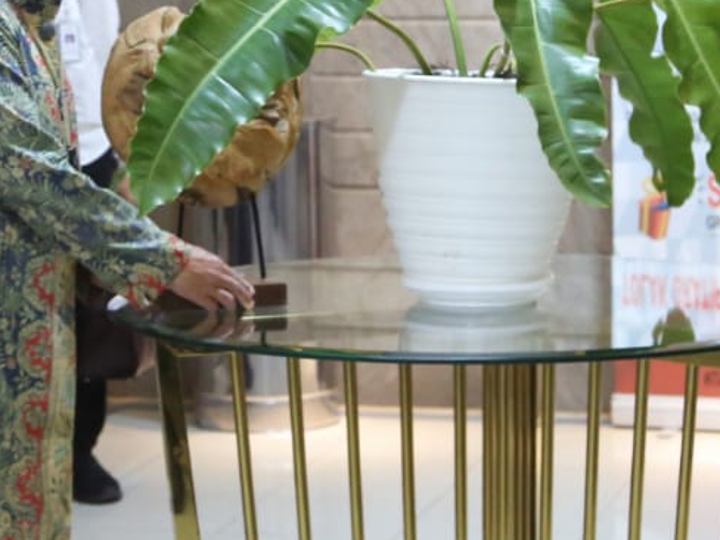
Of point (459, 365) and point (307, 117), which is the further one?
point (307, 117)

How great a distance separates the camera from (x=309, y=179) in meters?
6.85

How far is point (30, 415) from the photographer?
314 cm

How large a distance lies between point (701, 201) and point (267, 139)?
3.50m

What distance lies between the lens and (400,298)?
11.3 ft

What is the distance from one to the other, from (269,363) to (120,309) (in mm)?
3486

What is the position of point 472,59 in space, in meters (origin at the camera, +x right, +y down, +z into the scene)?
(0.33, -0.63, 7.16)

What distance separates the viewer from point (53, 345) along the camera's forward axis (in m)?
3.15

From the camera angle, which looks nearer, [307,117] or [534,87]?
[534,87]

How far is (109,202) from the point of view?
3069 mm

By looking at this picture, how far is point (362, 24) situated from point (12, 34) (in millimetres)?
4010

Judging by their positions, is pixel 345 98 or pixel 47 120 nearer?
pixel 47 120

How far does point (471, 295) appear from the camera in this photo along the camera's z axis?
3.29 meters

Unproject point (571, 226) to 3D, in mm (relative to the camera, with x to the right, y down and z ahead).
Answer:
(609, -125, 6956)

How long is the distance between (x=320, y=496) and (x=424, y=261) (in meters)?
2.68

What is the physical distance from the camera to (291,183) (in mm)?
6820

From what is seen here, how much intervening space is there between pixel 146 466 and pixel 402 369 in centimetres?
315

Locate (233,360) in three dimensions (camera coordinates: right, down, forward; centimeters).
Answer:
(-17, 13, 330)

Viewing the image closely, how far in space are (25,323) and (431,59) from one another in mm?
4080

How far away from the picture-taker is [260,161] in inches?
131

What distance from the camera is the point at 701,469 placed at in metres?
6.22
